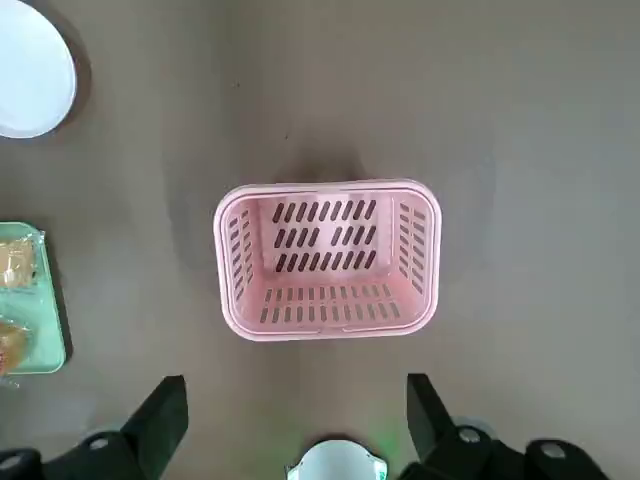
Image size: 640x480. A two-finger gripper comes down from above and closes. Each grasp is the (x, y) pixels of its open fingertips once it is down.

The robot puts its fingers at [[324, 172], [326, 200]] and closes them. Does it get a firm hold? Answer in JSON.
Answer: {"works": true}

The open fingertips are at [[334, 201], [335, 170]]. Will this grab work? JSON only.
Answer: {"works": true}

